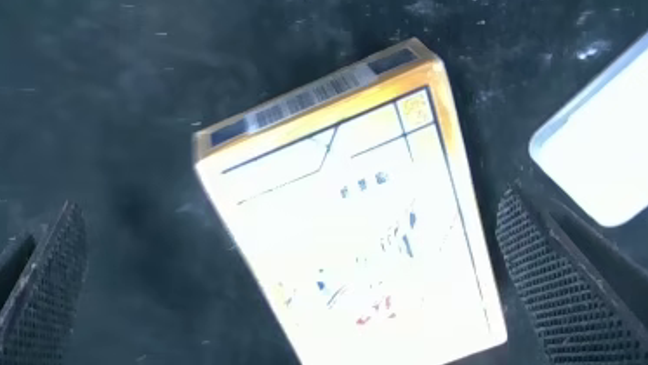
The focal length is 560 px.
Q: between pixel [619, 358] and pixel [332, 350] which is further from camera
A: pixel [332, 350]
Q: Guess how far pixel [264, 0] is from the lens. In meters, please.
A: 0.132
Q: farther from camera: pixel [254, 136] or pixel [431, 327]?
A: pixel [431, 327]
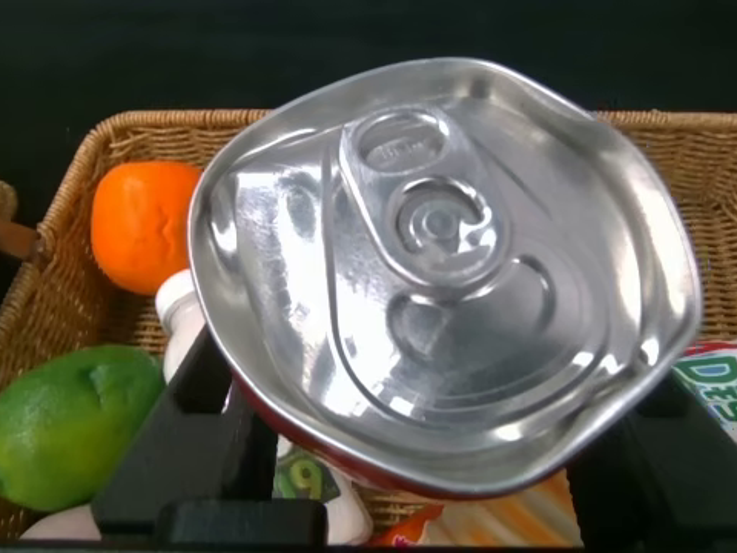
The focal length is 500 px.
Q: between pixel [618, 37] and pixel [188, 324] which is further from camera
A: pixel [618, 37]
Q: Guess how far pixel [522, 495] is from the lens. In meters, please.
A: 0.172
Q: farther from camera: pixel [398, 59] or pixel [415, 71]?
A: pixel [398, 59]
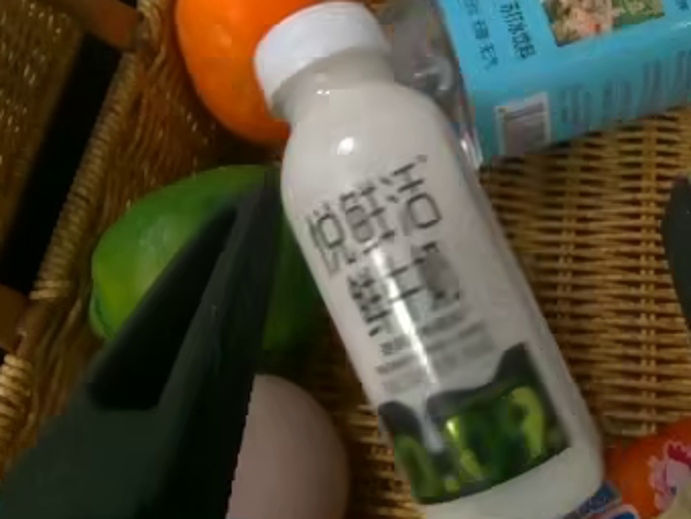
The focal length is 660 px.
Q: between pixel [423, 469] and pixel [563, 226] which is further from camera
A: pixel [563, 226]
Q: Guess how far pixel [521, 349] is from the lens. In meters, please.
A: 0.169
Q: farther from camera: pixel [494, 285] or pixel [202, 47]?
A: pixel [202, 47]
